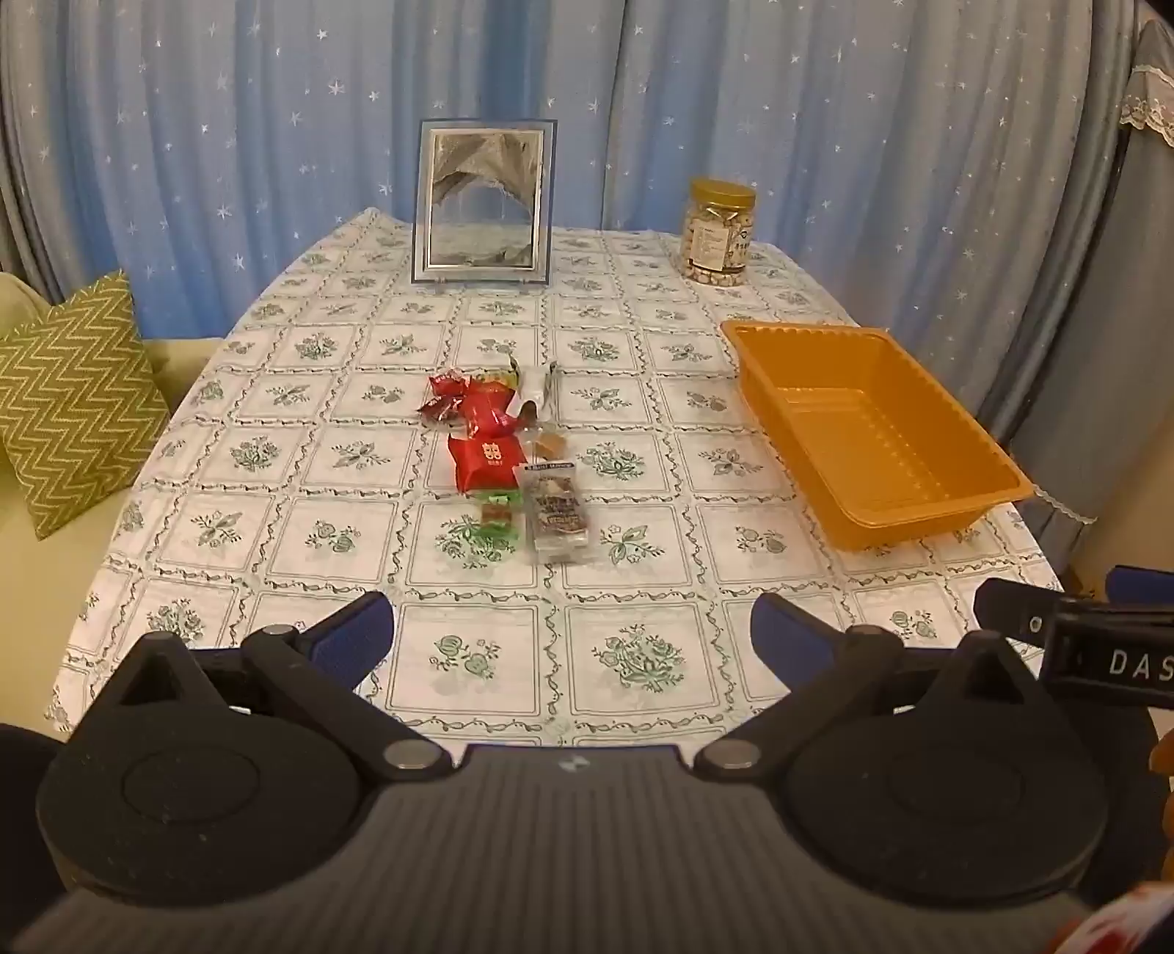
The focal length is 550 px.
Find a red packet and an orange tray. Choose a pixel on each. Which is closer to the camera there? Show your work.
Red packet: pixel (486, 461), depth ≈ 38.9 cm
Orange tray: pixel (890, 461), depth ≈ 46.5 cm
Depths: 38.9 < 46.5
Closer: red packet
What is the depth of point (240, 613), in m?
0.299
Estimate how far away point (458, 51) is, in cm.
71.1
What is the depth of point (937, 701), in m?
0.062
